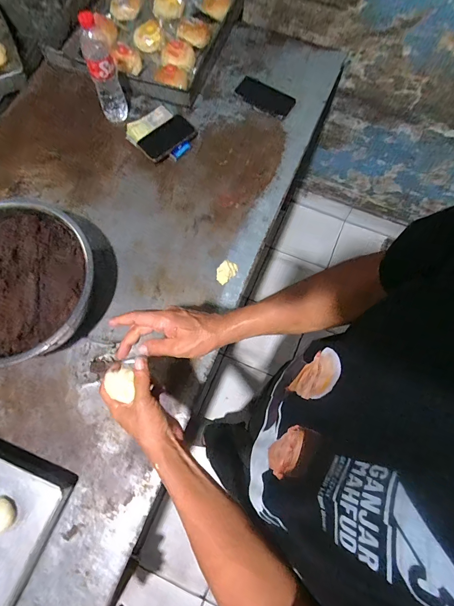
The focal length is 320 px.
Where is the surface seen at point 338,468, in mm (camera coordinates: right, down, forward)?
(85, 129, 237)

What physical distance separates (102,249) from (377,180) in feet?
3.81

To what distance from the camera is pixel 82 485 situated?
0.58 metres

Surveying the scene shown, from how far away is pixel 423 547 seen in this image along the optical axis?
0.16 m

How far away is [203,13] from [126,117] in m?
0.46

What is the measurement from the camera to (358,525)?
0.19m

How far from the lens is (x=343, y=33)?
1.08m

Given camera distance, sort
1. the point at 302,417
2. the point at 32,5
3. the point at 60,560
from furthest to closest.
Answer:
1. the point at 32,5
2. the point at 60,560
3. the point at 302,417

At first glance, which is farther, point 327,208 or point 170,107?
point 327,208

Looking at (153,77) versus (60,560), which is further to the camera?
(153,77)

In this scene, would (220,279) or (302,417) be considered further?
(220,279)

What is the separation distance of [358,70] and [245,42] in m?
0.37

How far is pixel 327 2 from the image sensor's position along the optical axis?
99.1 cm

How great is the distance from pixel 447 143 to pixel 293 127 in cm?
61.7

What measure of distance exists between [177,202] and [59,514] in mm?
729

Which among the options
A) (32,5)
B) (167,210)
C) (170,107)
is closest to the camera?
(167,210)

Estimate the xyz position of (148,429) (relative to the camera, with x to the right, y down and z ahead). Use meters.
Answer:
(-0.107, 0.171, 0.409)

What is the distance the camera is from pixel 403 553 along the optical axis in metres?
0.17

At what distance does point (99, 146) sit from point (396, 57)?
917 mm

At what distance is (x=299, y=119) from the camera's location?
3.072ft

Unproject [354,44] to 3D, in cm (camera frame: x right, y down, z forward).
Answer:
(40.3, -82.0, 110.5)

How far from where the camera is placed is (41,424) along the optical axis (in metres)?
0.62

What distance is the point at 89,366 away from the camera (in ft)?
2.23
